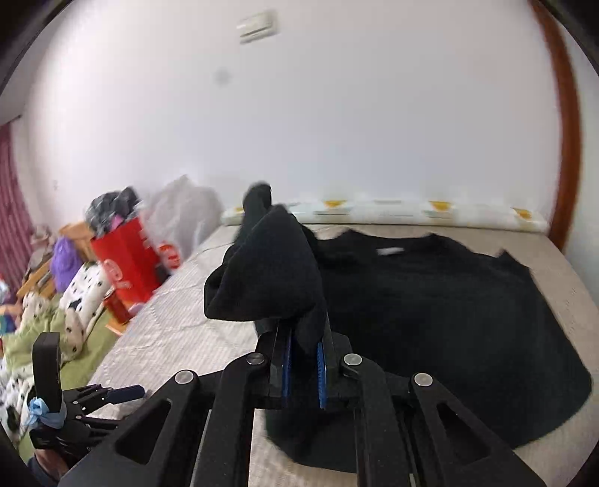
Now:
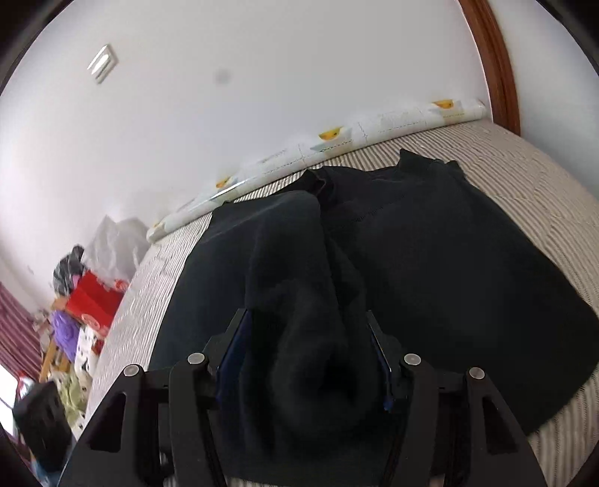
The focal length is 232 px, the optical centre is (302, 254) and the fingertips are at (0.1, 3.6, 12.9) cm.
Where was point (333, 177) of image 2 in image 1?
[453, 249]
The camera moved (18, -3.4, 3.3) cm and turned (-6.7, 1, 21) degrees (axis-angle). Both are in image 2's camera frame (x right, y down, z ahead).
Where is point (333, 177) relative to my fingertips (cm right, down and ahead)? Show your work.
Match in image 1: (453, 249)
Lens distortion: too large to triangulate
Depth ~ 28.8 cm
Right of the camera ~ 4.0 cm
Down from the camera ~ -10.1 cm
From the fingertips = (right, down, depth) - fingertips = (4.0, -10.1, 28.8) - (0.1, 3.6, 12.9) = (3.9, -13.7, 15.9) cm
Between the fingers? no
